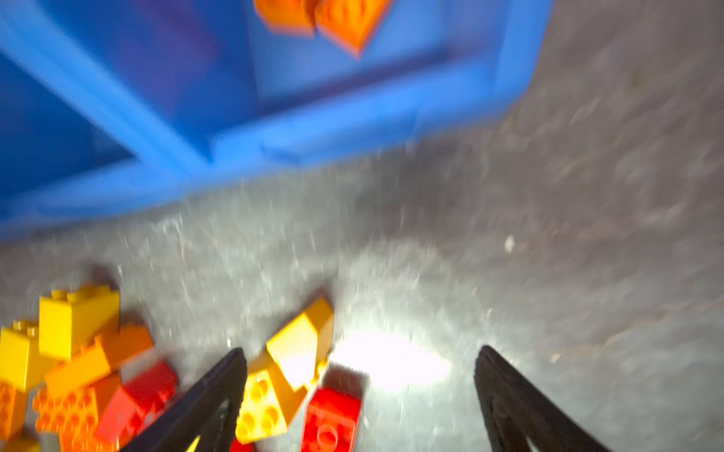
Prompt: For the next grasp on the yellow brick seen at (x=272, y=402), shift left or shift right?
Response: left

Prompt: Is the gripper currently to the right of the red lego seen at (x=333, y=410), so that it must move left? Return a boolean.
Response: true

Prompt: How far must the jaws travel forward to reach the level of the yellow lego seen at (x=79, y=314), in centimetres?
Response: about 7.8 cm

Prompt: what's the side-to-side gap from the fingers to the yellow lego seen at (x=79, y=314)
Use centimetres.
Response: left 20.4 cm

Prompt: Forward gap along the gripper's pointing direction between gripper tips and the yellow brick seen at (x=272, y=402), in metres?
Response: about 0.023 m

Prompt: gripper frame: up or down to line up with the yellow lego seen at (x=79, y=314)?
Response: down

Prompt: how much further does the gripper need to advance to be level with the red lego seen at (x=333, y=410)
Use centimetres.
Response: about 2.7 cm

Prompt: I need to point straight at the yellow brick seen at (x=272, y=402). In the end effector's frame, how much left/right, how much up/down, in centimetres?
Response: left 4.6 cm, then down 6.2 cm

